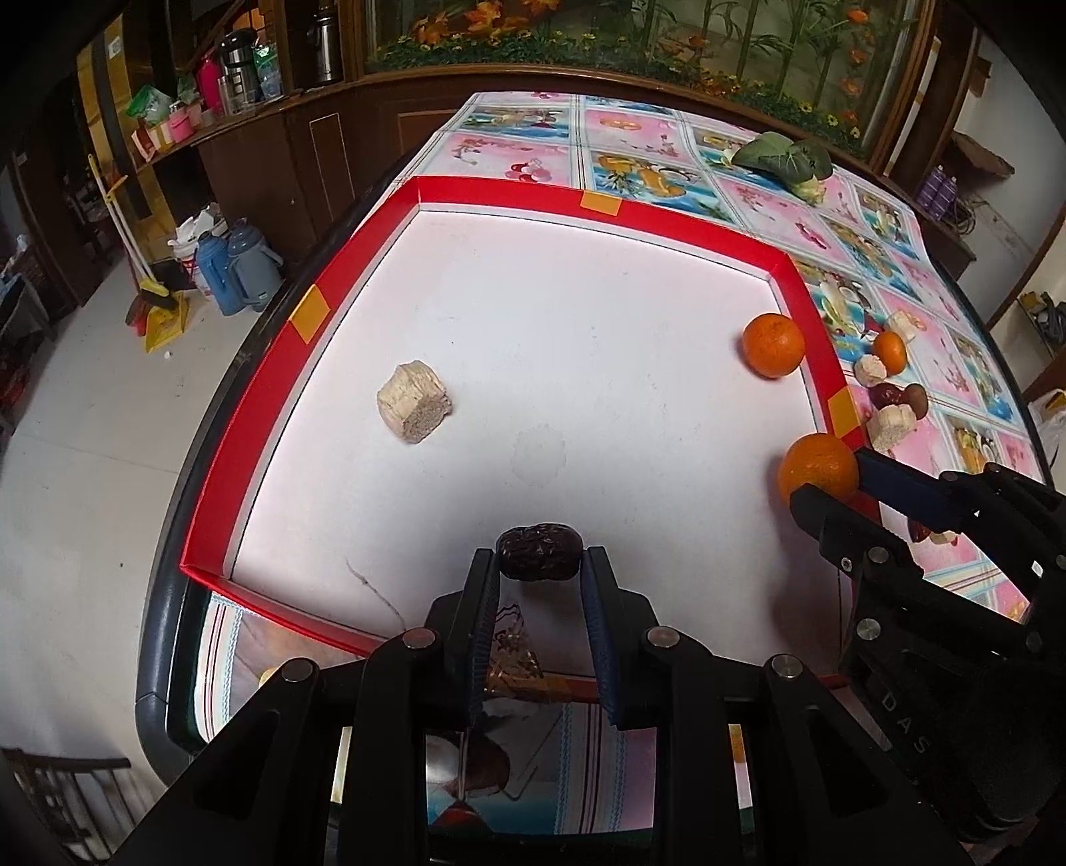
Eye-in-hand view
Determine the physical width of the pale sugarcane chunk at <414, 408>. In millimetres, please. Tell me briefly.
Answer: Around 26 millimetres across.
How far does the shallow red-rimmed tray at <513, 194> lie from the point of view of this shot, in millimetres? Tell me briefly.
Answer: Roughly 224 millimetres from the viewpoint.
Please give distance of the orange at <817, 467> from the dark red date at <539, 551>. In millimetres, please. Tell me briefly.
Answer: Roughly 116 millimetres in a straight line.
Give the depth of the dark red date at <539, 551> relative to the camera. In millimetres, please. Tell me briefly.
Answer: Its depth is about 119 millimetres.
